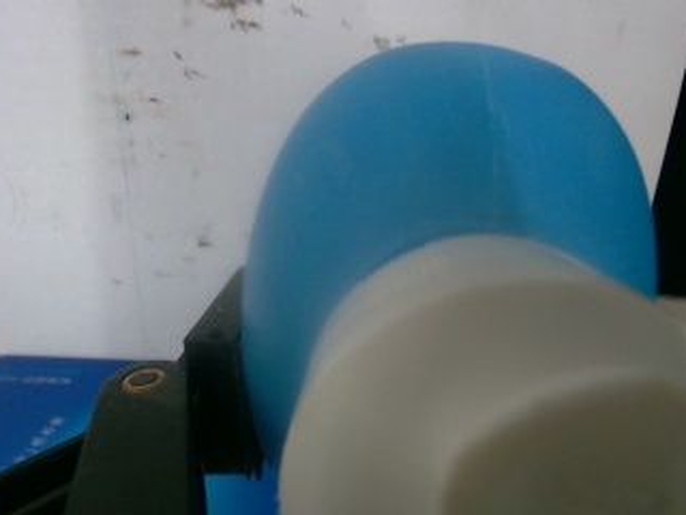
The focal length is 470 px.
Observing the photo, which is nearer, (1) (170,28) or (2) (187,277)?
(1) (170,28)

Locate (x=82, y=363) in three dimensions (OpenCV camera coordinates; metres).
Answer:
(-0.156, 0.064, 0.285)

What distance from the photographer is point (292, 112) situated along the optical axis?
0.24 metres

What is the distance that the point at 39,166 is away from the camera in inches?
10.08

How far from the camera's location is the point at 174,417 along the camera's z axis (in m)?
0.07

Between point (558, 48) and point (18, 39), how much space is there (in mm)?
271

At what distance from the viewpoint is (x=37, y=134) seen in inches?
9.86

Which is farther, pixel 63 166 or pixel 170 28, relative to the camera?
pixel 63 166

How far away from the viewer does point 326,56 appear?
0.24 metres

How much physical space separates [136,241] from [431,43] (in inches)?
7.60

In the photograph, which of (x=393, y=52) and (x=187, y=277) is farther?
(x=187, y=277)

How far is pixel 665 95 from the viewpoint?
24.0 cm

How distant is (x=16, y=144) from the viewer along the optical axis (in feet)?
0.83

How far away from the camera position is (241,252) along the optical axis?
0.27m

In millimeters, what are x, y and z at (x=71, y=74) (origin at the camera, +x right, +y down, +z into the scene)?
(-137, -93, 241)

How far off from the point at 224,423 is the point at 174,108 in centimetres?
20.0

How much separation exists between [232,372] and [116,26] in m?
0.22

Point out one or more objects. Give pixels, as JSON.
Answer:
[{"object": "white cap", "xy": [541, 395]}, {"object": "bottle", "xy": [457, 183]}]
